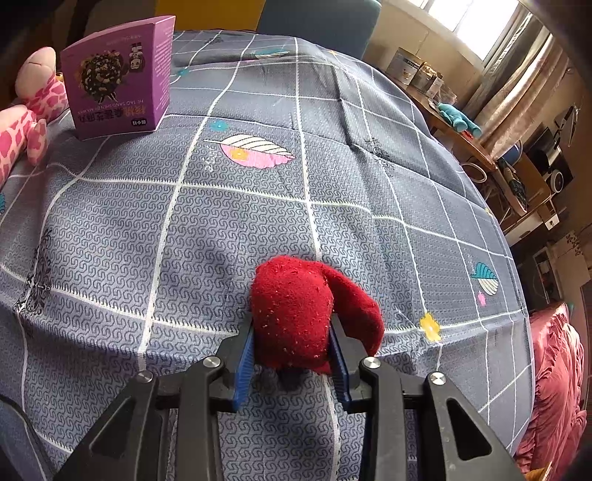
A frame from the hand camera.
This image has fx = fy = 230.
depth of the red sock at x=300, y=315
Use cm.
approximately 10.0cm
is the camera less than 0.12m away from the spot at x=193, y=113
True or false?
false
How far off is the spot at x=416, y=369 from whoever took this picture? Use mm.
approximately 129mm
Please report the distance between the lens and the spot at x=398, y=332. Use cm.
approximately 14.4cm
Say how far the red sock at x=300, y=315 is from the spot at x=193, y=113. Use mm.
approximately 236mm
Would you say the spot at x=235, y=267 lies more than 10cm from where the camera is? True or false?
true
